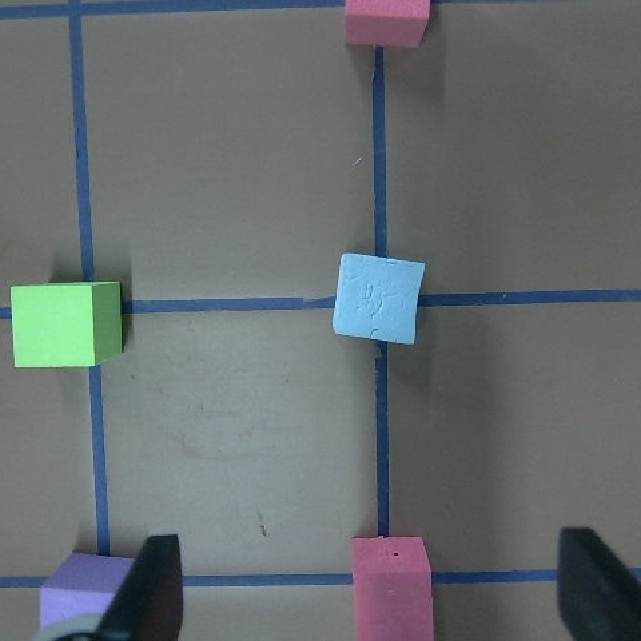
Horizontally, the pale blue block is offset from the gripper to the right.
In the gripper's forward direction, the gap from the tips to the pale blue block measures 0.30 meters.
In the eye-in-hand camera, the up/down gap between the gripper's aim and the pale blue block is 0.05 meters up.
